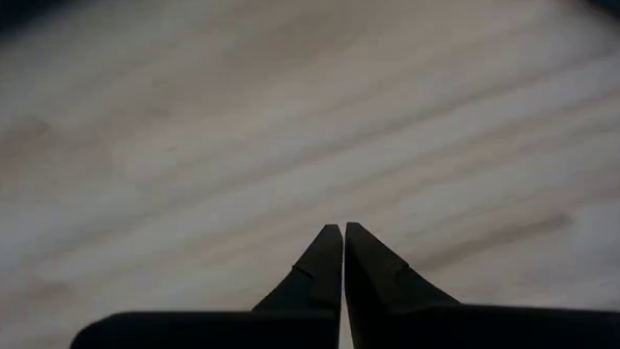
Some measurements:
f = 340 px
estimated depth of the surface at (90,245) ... 0.256 meters.
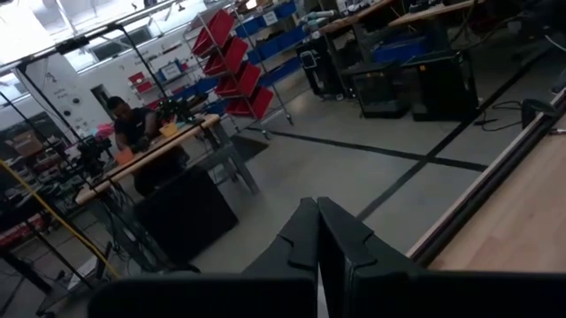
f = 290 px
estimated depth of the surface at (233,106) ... 4.020 meters.
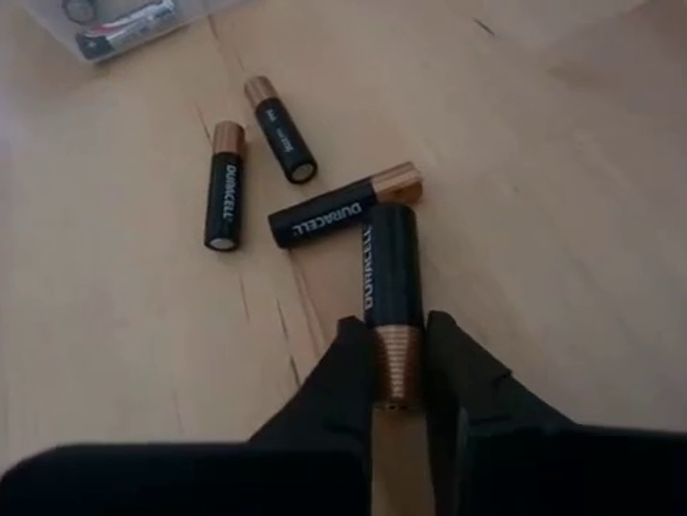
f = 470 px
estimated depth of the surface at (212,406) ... 0.100 meters.
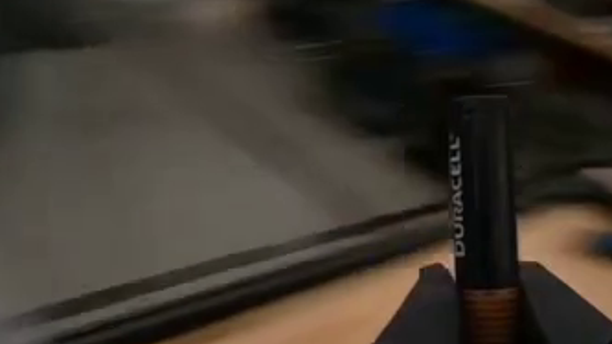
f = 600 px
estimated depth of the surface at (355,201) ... 2.464 meters.
